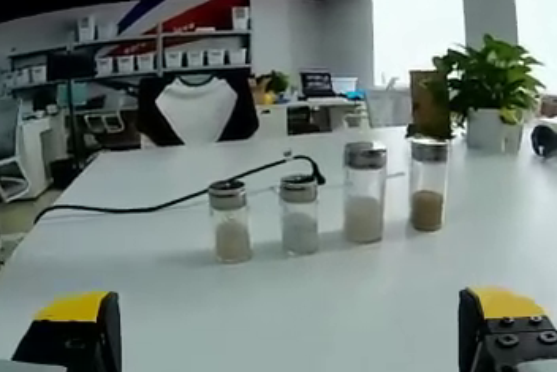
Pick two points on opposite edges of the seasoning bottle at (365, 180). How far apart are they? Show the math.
True size ≈ 12.9 cm
Edge pixels: (365, 141), (365, 242)
Size in pixels = 242 - 141 = 101 px
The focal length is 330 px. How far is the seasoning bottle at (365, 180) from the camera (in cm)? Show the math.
Depth = focal length · true size / size in pixels = 330 · 12.9 / 101 = 42.1 cm
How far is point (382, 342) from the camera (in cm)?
23.0
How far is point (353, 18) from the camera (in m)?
4.60
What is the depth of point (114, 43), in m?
4.38
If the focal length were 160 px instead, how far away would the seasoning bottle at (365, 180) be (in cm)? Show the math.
Depth = focal length · true size / size in pixels = 160 · 12.9 / 101 = 20.4 cm
